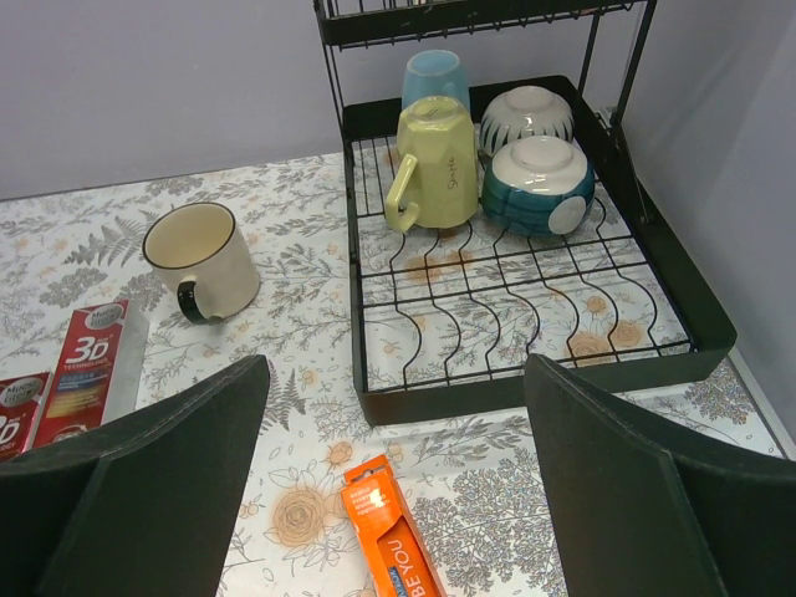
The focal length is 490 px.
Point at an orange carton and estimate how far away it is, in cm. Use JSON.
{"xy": [388, 535], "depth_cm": 33.9}
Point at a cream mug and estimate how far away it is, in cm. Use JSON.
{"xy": [194, 248], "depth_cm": 49.0}
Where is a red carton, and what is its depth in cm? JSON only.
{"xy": [97, 373], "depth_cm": 42.9}
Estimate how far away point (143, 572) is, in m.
0.078
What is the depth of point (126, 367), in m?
0.447
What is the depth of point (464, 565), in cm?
34.2
